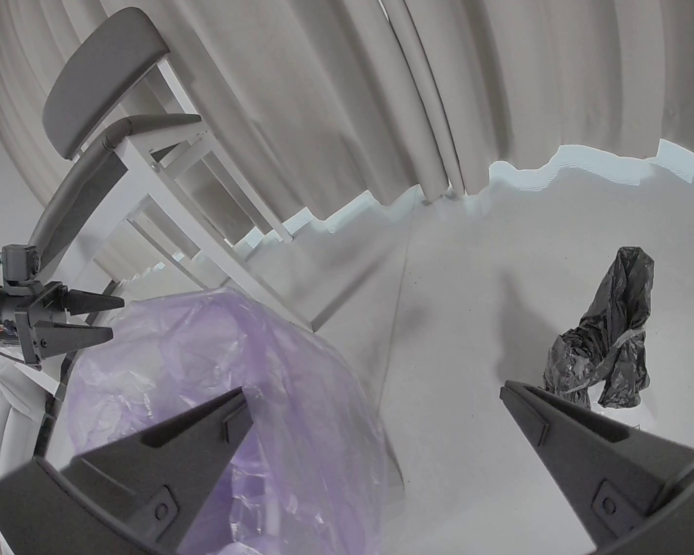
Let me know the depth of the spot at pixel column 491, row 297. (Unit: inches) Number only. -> 13.6
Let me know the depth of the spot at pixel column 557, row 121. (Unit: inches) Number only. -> 13.8
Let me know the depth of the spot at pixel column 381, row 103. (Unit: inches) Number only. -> 18.4
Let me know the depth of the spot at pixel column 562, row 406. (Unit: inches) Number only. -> 2.2
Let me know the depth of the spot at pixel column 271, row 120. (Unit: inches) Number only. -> 20.4
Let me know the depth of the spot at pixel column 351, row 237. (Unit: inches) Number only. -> 24.8
